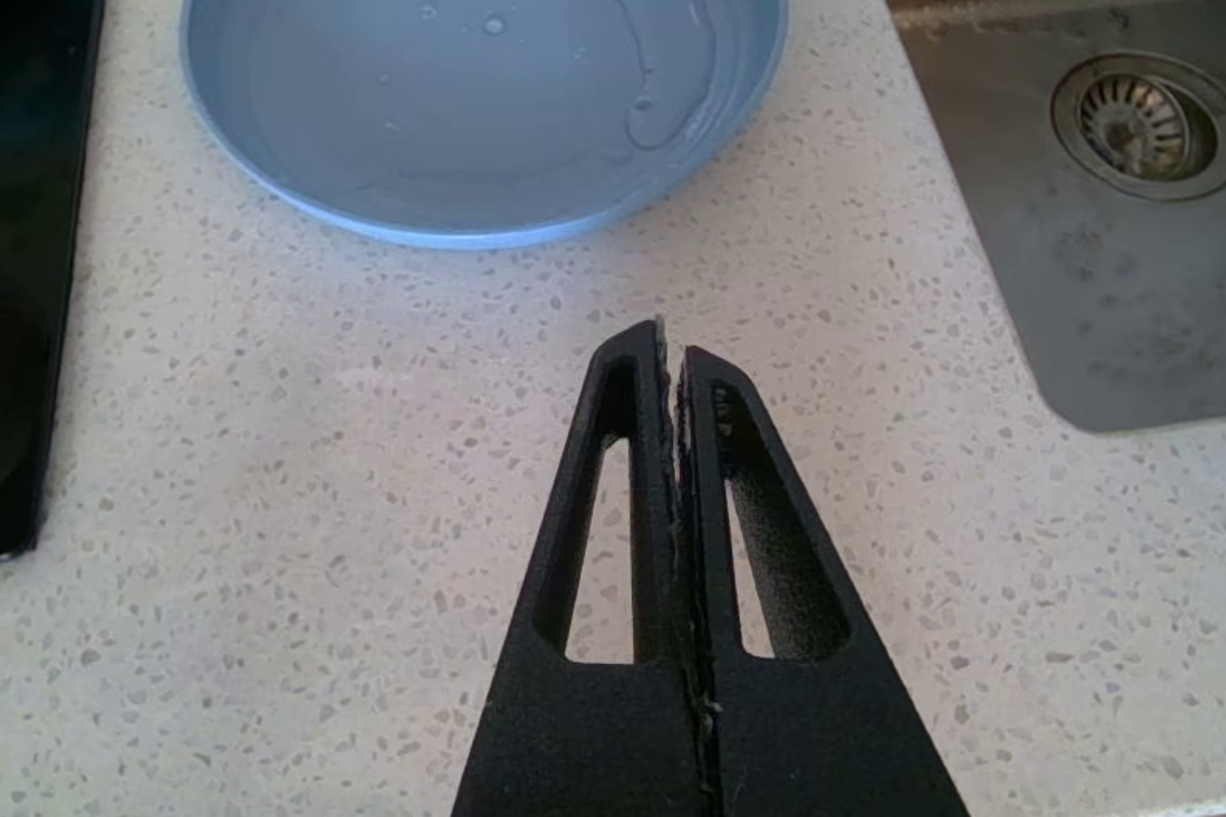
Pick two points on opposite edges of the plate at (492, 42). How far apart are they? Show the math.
Actual span ≈ 20.2 cm
Endpoints: (181, 42), (784, 42)
Span in the image = 784 - 181 = 603 px
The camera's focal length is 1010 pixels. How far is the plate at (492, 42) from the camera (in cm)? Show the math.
Depth = focal length · actual span / span in the image = 1010 · 20.2 / 603 = 33.8 cm
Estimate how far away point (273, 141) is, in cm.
33.8
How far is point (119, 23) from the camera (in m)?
0.387
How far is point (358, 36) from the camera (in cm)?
37.1
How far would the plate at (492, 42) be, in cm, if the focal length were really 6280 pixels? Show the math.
Depth = focal length · actual span / span in the image = 6280 · 20.2 / 603 = 210.4 cm
